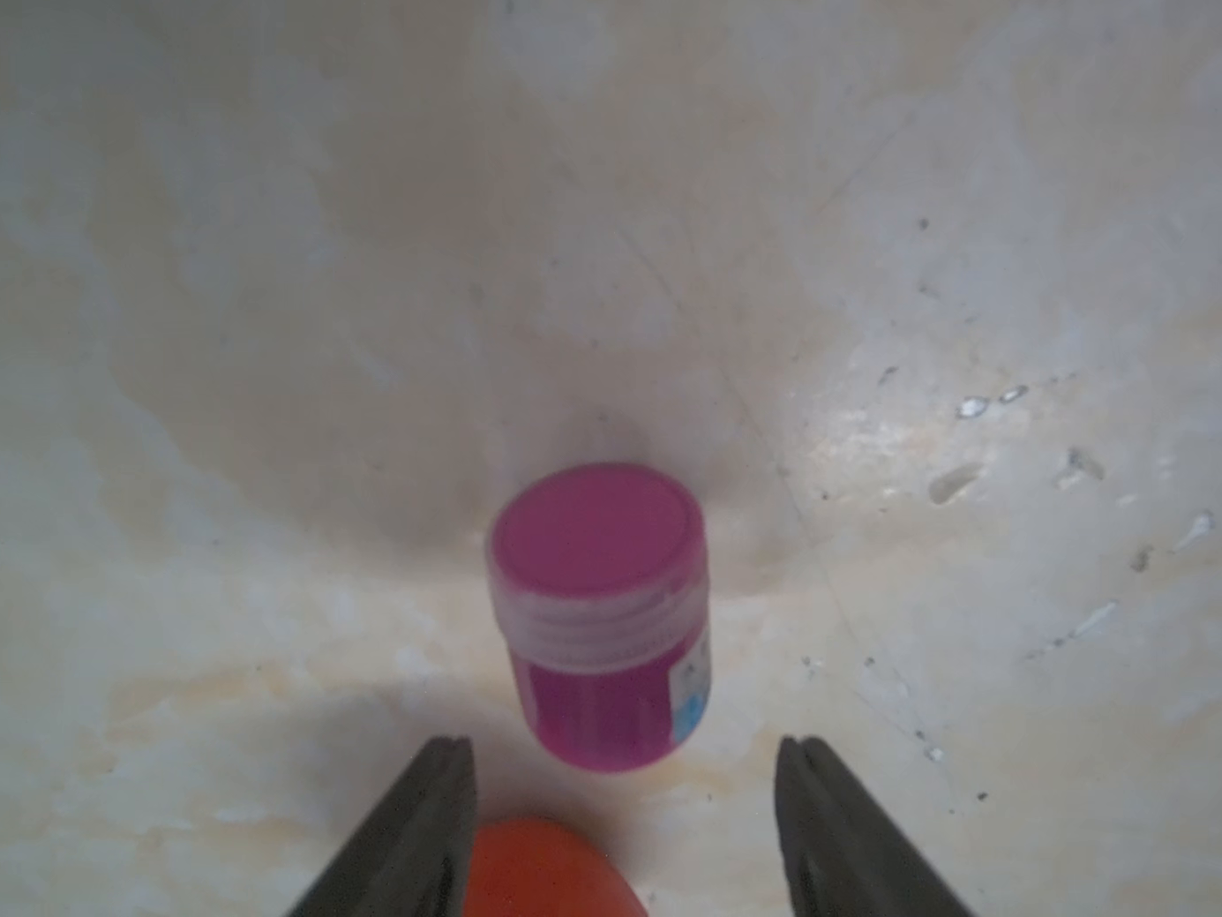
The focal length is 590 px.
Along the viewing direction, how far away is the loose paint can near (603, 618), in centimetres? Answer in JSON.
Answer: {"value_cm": 7.9}
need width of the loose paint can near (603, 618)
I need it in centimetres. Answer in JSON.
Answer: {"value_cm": 3.0}
